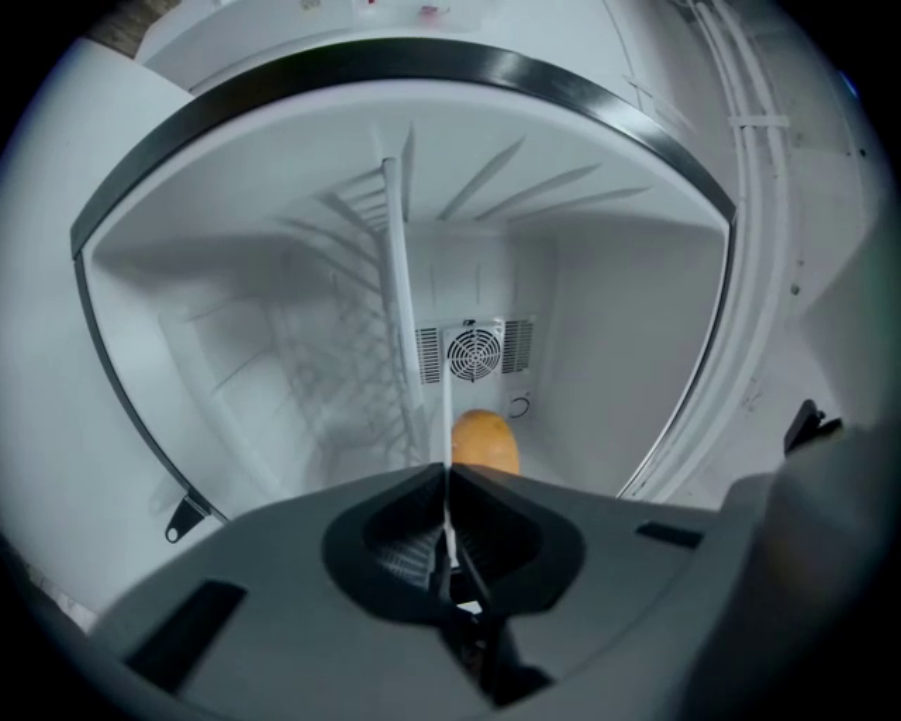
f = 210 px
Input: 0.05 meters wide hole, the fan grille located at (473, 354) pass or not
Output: nope
